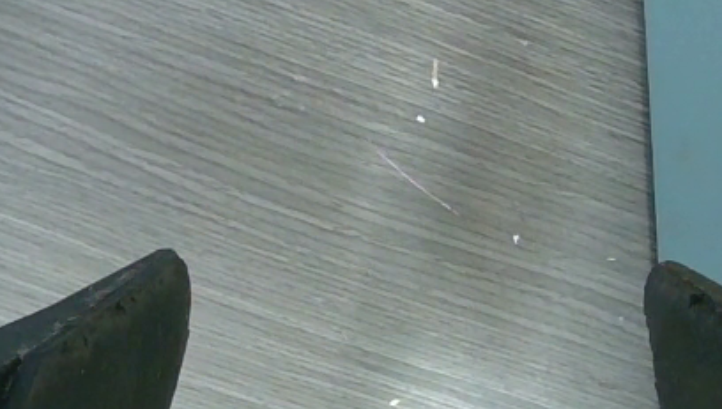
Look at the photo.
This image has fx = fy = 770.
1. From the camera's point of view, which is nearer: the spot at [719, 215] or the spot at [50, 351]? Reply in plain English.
That would be the spot at [50, 351].
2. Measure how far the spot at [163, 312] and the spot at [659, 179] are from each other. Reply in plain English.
My estimate is 19.3 centimetres.
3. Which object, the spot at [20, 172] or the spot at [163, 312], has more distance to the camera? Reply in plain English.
That's the spot at [20, 172].
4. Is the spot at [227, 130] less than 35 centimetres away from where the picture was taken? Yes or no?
Yes
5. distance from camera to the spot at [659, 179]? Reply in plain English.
26.5 centimetres.
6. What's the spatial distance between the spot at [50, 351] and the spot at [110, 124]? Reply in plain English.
I get 18.9 centimetres.
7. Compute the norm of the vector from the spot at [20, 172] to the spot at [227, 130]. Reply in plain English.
Roughly 7.2 centimetres.
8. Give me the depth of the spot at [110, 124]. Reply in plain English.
That's 27.5 centimetres.
